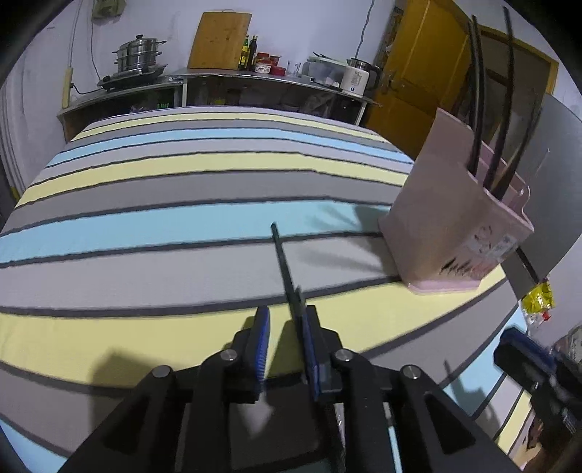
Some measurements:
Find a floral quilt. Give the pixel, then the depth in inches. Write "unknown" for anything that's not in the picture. unknown
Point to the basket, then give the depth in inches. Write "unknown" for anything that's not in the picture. (433, 204), 6 in
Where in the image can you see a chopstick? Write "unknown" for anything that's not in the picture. (283, 257)
